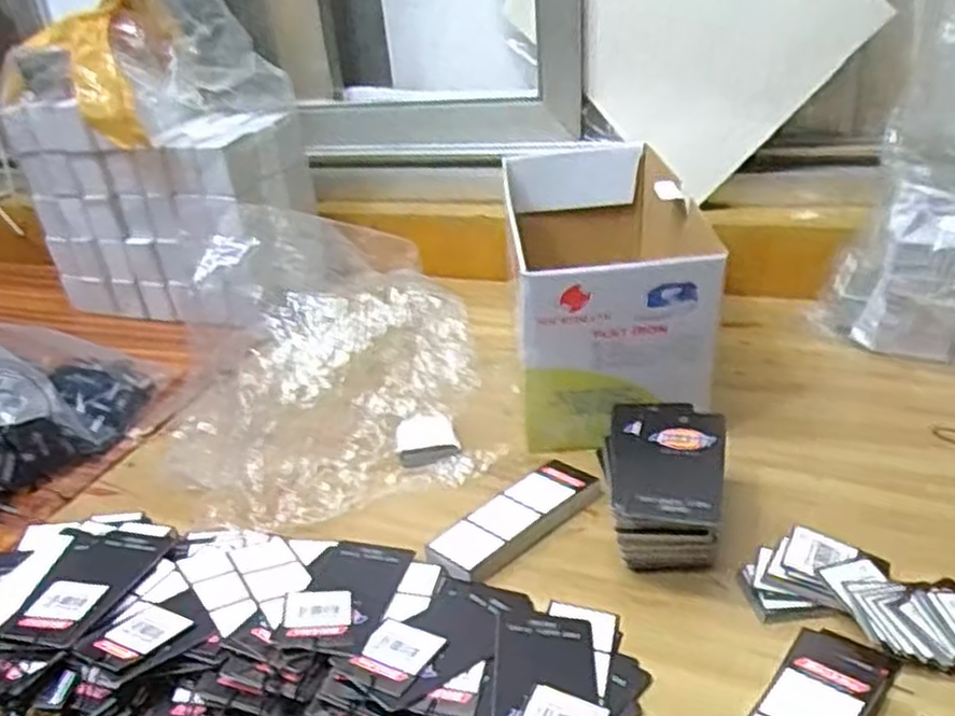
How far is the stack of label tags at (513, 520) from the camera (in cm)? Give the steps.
Edges: (444, 570), (584, 471)
Actual size ≈ 10.6 cm
Apparent size = sqrt((584 - 444)^2 + (570 - 471)^2) = 171 px
Focal length ≈ 830 px
Depth = focal length * actual size / apparent size = 830 * 10.6 / 171 = 51.5 cm
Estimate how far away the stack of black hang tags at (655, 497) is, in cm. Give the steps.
Edges: (662, 403), (662, 571)
Actual size ≈ 10.0 cm
Apparent size = 571 - 403 = 168 px
Depth = focal length * actual size / apparent size = 830 * 10.0 / 168 = 49.4 cm
